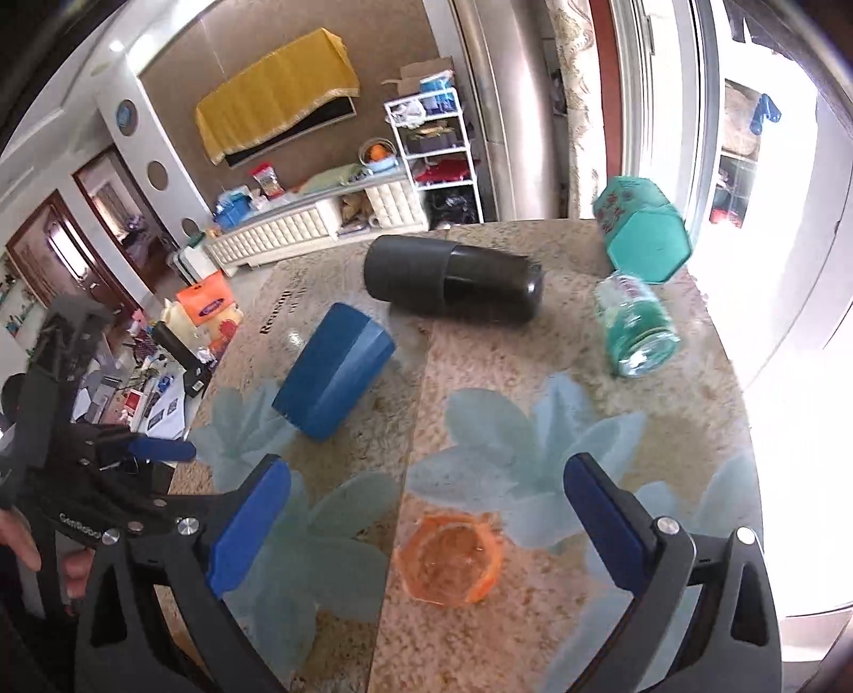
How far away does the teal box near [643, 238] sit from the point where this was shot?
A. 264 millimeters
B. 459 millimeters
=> A
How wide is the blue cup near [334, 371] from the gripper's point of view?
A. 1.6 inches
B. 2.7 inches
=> B
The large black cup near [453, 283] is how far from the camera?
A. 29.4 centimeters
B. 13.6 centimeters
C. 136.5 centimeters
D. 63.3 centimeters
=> A
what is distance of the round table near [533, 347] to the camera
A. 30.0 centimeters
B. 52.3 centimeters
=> A
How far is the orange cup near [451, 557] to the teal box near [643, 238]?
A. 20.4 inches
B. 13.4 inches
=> B
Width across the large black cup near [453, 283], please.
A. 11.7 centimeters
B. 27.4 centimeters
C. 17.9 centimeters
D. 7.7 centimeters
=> D
